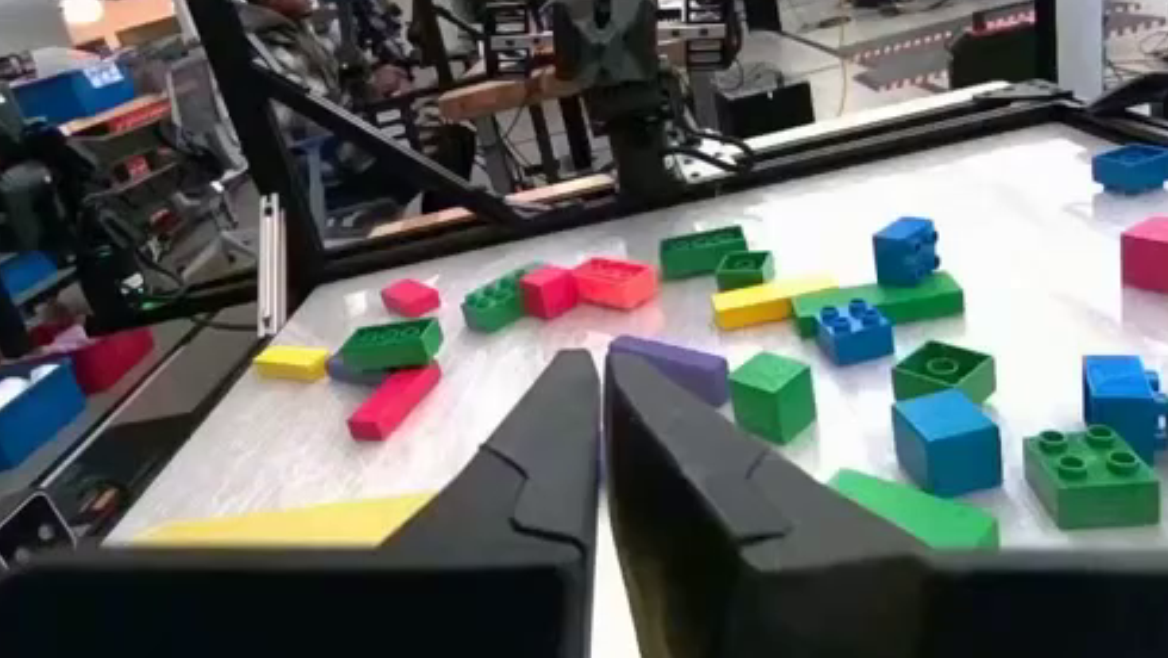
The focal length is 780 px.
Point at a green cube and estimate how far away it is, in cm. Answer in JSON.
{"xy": [771, 380], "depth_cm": 37.2}
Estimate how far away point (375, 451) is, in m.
0.46
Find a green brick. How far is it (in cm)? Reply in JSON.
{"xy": [1095, 482], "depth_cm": 27.9}
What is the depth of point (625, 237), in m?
0.71
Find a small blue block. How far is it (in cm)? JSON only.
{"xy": [947, 435], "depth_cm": 30.8}
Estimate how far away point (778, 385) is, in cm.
36.9
